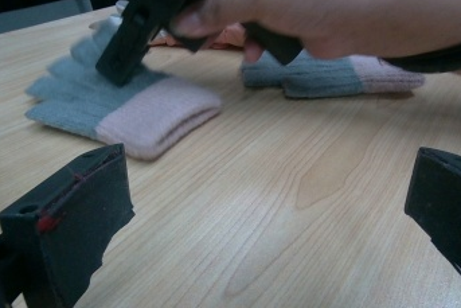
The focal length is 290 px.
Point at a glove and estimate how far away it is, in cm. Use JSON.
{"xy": [312, 78], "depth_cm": 25.4}
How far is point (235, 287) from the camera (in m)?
0.13
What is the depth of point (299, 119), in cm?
22.6
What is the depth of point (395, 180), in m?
0.17
